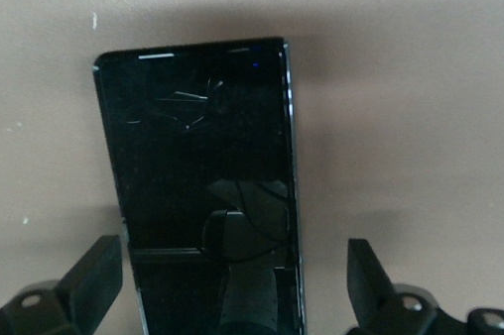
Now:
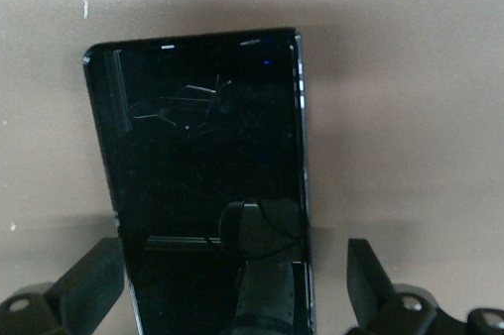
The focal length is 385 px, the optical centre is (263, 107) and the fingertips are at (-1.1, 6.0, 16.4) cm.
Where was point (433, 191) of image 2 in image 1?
[417, 185]
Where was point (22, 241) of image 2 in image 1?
[33, 233]
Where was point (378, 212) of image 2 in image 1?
[363, 205]
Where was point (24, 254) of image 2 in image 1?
[35, 246]
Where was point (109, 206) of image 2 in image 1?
[115, 200]
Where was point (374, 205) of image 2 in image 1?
[360, 198]
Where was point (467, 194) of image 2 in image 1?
[451, 187]
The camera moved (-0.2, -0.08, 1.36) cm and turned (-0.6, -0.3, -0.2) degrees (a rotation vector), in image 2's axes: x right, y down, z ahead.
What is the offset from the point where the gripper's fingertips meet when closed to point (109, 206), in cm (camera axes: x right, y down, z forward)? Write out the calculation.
Match in image 1: (115, 200)
Lens distortion: small
Without the rotation = (115, 200) rotated by (0.6, 0.3, 0.2) degrees = (117, 195)
Disparity in y = 195 − 206 = -11 px
Pixels from centre = 195 − 107 = 88 px
Depth = (focal length × move down − pixels from centre × move ahead) ÷ disparity = (385 × (-0.08) − 88 × 1.36) ÷ (-11) = (-30.8 − 119.68) ÷ (-11) = -150.48 ÷ (-11) = 13.7 cm
Right of the camera = (x − centre x) × depth ÷ focal length = (109 − 263) × 13.7 ÷ 385 = -5.5 cm
Down from the camera = (y − centre y) × depth ÷ focal length = (206 − 107) × 13.7 ÷ 385 = 3.5 cm
From the fingertips = (right, down, depth) − fingertips = (-5.5, 3.5, 13.7) − (-1.1, 6.0, 16.4) = (-4.4, -2.5, -2.7) cm
Between the fingers? no
